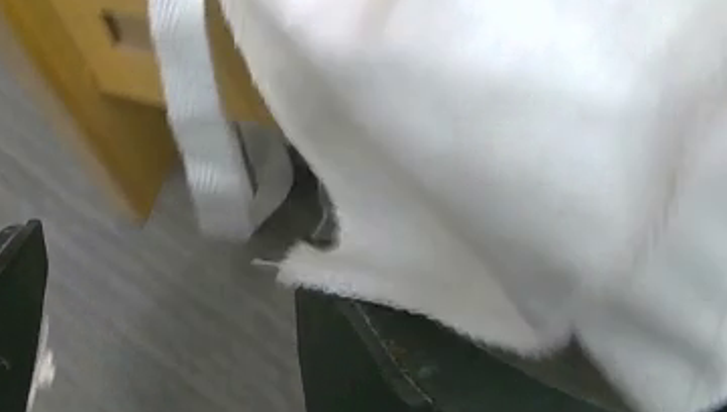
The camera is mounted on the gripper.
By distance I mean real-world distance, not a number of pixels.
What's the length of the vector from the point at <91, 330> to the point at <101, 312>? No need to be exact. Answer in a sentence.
The Euclidean distance from the point at <91, 330> to the point at <101, 312> measures 5 mm.
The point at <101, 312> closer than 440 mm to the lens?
yes
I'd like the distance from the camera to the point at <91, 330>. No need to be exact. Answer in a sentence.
Along the camera's viewing axis, the point at <91, 330> is 214 mm out.
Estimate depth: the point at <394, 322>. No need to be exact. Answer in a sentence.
From the lens, the point at <394, 322> is about 106 mm away.
